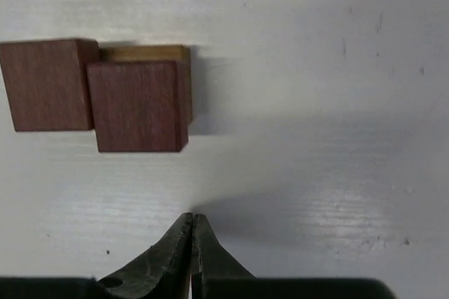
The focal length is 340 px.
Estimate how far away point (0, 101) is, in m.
0.145
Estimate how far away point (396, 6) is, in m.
0.113
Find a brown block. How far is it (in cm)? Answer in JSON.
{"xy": [44, 74], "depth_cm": 10.9}
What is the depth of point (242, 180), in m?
0.142
